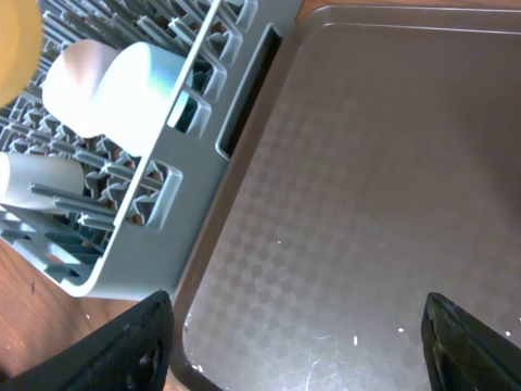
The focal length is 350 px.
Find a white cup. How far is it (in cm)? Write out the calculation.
Location: (12, 169)
Endpoints: (30, 209), (35, 156)
Span in pixels = sqrt((35 - 30)**2 + (209 - 156)**2) = 53 px
Physical span ~ 6.3 cm
Depth = focal length * physical span / span in pixels = 350 * 6.3 / 53 = 41.6 cm
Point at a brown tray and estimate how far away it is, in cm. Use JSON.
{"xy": [428, 153], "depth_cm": 29.7}
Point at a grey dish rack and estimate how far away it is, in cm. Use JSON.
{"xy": [109, 250], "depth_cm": 29.3}
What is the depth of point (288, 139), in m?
0.360
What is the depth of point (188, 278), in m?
0.361
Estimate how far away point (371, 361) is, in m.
0.274
